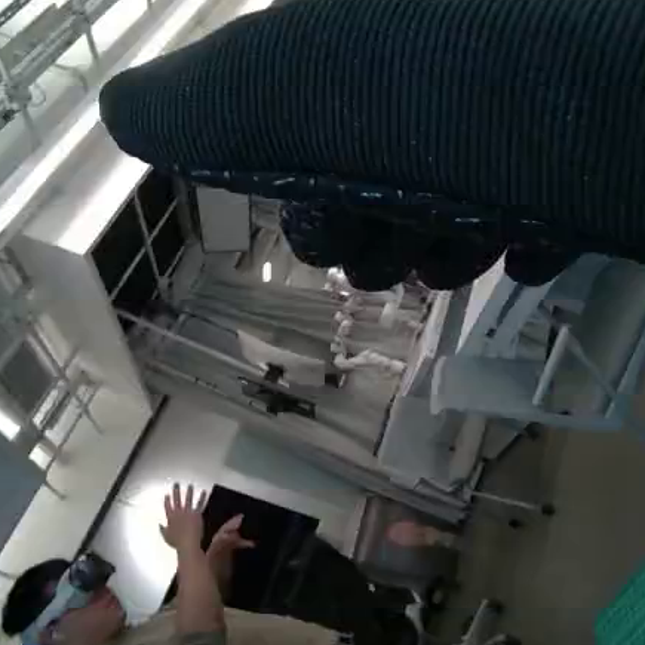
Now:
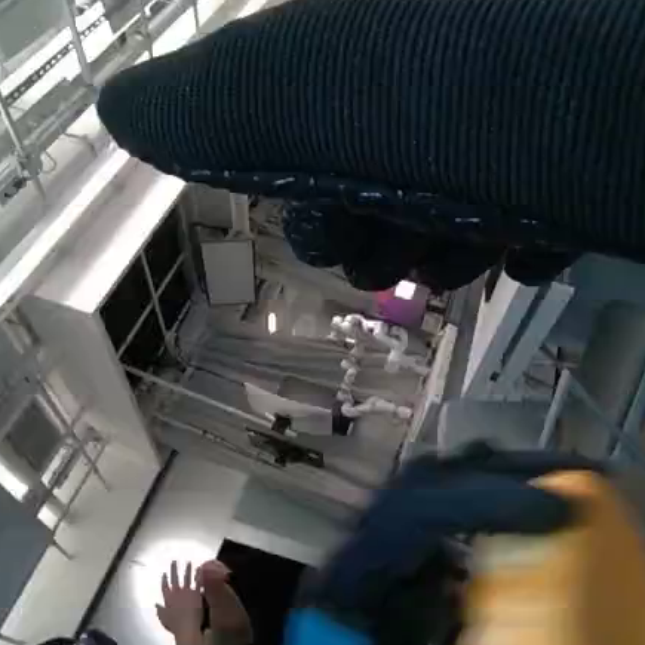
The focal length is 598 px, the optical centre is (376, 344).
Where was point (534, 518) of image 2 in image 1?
moved
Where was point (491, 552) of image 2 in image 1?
moved
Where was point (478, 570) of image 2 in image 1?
moved
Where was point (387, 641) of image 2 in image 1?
moved
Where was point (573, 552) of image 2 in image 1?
moved
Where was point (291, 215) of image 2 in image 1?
on the gripper
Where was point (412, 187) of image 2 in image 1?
on the gripper
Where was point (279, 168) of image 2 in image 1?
on the gripper
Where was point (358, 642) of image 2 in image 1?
moved
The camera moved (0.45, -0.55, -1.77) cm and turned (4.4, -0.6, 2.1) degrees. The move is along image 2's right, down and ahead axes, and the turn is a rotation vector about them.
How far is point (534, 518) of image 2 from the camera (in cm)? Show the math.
Same point in image 1: it moved, so can't triangulate
Depth: about 13.0 cm
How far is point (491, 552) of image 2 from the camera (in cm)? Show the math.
Same point in image 1: it moved, so can't triangulate
Depth: about 13.3 cm
